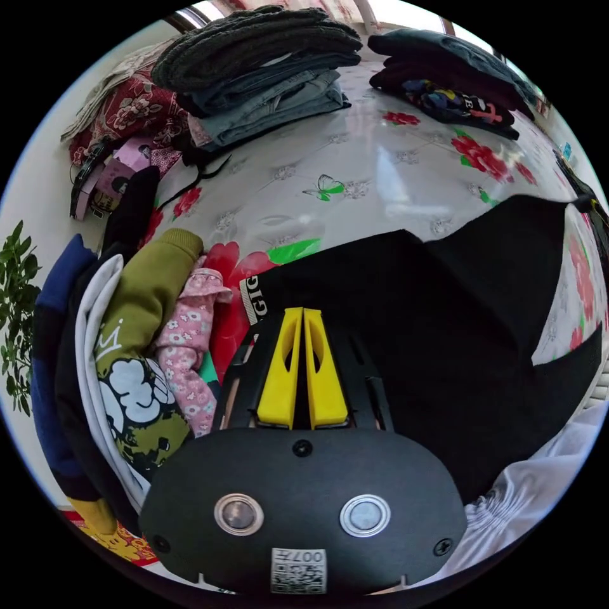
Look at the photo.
How far back from the lens is the black long pants located at (445, 330)? -> 0.150 m
Checking: how far is the spot at (335, 296) from my camera right now? -> 0.176 m
How far is the black long pants located at (445, 330) away from the spot at (444, 203)? -> 0.155 m
Would you say the spot at (362, 220) or the spot at (323, 455) is farther from the camera? -> the spot at (362, 220)
need distance the spot at (362, 220) to the spot at (154, 237) -> 0.416 m
Given the spot at (219, 346) and the spot at (154, 237), return the one closer to the camera. -> the spot at (219, 346)
